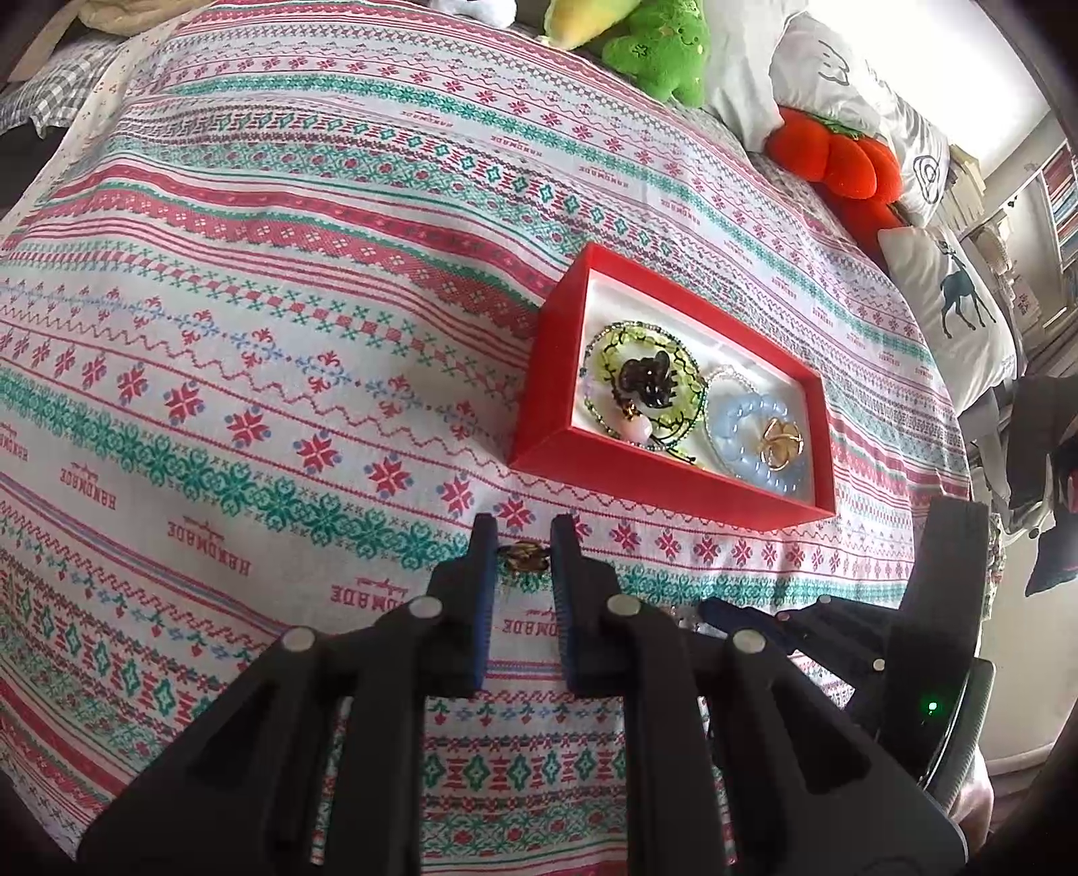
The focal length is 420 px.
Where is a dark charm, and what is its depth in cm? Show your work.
Position in the image: (645, 378)
Opposite edges: (645, 405), (647, 357)
Size in the image = √((647 − 645)² + (405 − 357)²) = 48 px
Real size ≈ 2.0 cm
Depth = focal length × real size ÷ size in the image = 420 × 2.0 ÷ 48 = 17.5 cm
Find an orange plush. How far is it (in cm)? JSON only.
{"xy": [799, 141], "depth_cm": 49.3}
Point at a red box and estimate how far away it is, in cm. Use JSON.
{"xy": [552, 448], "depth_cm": 15.2}
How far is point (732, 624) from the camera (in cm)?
17.1
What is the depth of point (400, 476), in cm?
15.1
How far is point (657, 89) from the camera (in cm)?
40.1
